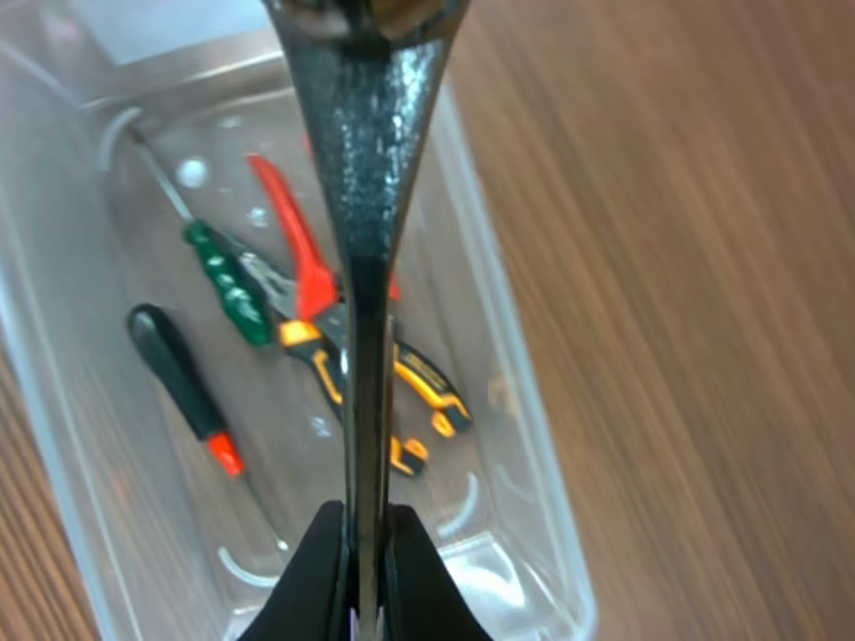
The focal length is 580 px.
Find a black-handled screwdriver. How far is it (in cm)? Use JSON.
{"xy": [154, 335], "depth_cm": 28.7}
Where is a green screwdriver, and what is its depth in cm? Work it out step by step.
Pixel: (241, 301)
Edges: (130, 136), (267, 342)
Size in the image = √((267 − 130)² + (342 − 136)²) = 247 px
True size ≈ 13.6 cm
Distance from the camera = focal length × true size / size in the image = 580 × 13.6 / 247 = 31.9 cm
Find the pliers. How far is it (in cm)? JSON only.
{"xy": [316, 308], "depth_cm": 28.6}
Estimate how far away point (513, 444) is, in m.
0.318
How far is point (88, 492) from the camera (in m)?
0.310
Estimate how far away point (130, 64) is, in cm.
31.0
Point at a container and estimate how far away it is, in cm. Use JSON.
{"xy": [40, 64], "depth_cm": 30.8}
